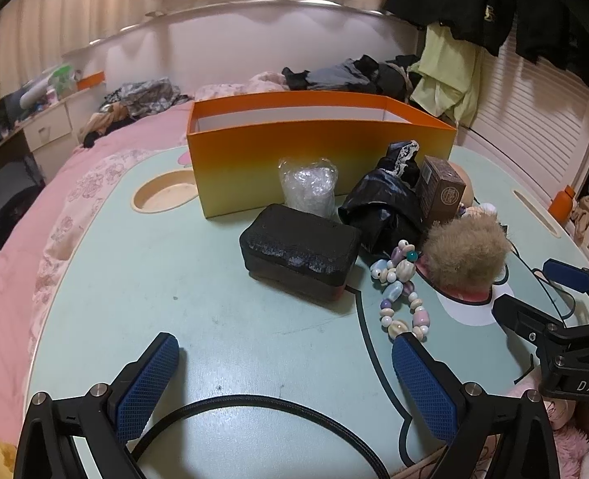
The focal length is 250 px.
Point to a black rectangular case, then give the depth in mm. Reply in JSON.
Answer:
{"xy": [301, 249], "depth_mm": 120}

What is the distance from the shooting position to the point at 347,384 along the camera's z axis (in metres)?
0.097

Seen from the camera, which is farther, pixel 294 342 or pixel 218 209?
pixel 218 209

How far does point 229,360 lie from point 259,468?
0.052 meters

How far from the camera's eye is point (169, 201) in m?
0.223

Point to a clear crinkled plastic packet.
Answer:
[309, 188]

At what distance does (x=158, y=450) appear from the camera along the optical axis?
0.218 ft

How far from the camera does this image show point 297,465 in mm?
69

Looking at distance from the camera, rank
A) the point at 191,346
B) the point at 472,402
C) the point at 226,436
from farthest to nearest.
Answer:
the point at 191,346, the point at 226,436, the point at 472,402

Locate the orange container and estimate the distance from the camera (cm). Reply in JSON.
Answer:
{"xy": [252, 153], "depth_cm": 15.8}

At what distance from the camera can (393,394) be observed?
0.299 feet

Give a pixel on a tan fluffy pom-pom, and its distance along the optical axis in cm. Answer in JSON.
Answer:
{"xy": [465, 254], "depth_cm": 11.9}

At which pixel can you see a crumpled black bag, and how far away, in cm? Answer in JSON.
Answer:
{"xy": [381, 212], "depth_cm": 13.6}

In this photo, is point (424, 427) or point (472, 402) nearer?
point (472, 402)

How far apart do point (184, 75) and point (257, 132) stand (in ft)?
4.573

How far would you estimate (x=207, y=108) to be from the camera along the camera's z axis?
229 millimetres

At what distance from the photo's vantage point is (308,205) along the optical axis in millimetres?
162

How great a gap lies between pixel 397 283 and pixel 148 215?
19.2 cm

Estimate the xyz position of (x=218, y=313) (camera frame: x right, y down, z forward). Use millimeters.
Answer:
(-39, 38, 123)

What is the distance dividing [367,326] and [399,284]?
1.08 inches

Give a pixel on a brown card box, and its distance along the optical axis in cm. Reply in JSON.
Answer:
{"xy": [440, 192], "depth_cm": 13.2}

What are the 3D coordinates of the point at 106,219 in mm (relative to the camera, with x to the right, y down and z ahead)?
(-172, -23, 187)

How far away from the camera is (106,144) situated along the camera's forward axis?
32.53 inches
